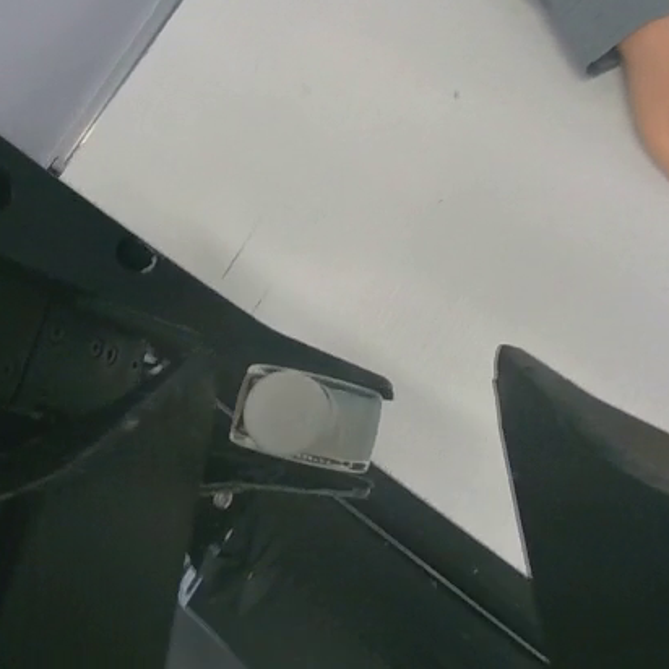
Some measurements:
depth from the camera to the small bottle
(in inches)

~6.0 inches

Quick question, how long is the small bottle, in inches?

~1.5 inches

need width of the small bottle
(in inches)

~0.8 inches

